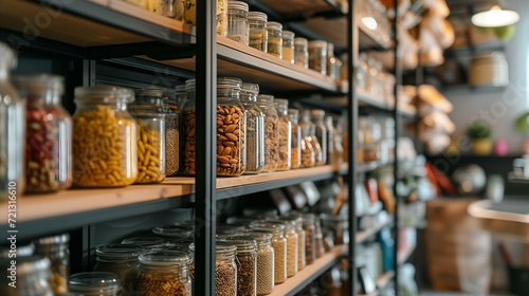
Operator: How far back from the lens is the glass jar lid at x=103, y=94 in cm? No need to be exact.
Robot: Its depth is about 134 cm.
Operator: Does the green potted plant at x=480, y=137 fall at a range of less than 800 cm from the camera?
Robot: Yes.
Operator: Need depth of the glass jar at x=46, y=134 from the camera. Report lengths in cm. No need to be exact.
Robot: The depth is 119 cm.
